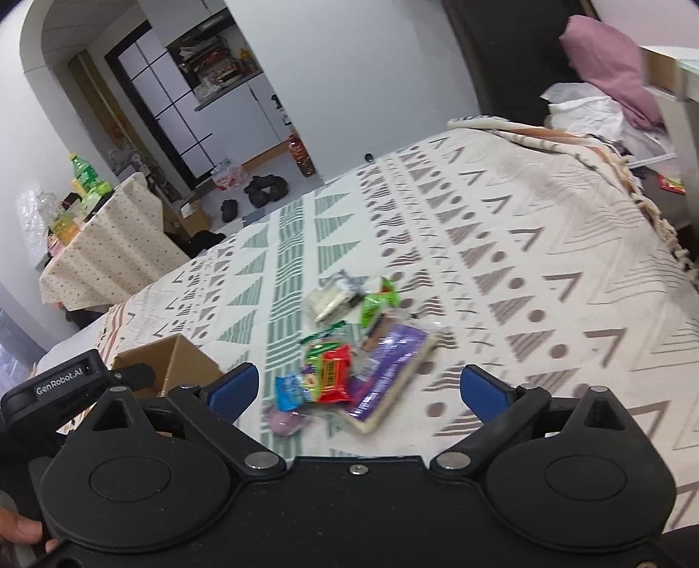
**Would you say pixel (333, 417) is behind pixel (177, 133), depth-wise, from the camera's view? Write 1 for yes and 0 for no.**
0

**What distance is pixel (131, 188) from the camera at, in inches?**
34.5 inches

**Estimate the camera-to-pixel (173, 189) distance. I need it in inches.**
112.8 inches

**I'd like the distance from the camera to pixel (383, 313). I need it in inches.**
12.6 inches

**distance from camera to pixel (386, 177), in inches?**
22.4 inches

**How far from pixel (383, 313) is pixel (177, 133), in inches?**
131.8 inches

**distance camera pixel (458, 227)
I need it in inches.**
15.9 inches

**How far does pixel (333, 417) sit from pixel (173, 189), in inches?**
133.1 inches

